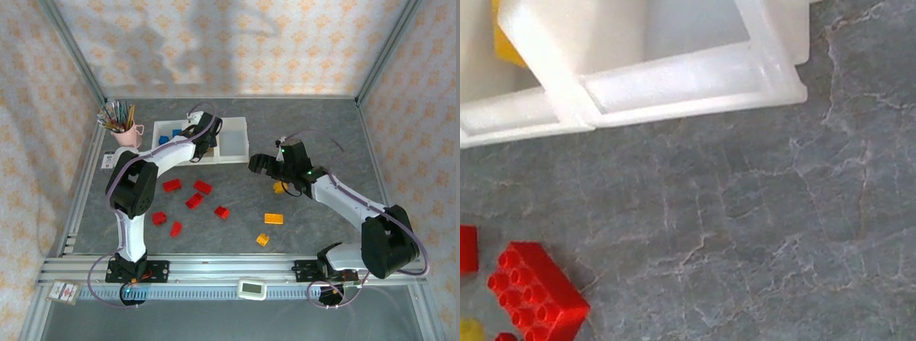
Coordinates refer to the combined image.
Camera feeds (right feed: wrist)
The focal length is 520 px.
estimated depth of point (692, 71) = 21.1 cm
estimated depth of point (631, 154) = 29.0 cm
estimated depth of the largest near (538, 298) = 29.0 cm
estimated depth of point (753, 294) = 22.8 cm
